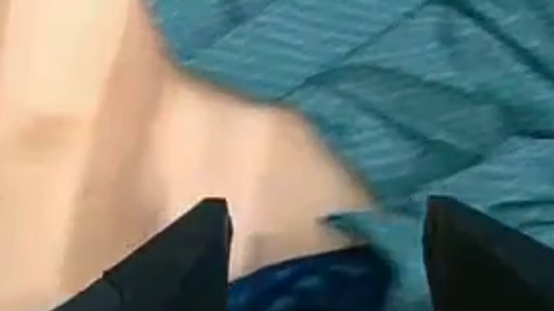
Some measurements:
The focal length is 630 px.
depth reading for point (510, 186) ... 12 in
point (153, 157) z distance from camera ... 13 in
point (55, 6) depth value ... 13 in
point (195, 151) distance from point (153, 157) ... 1 in
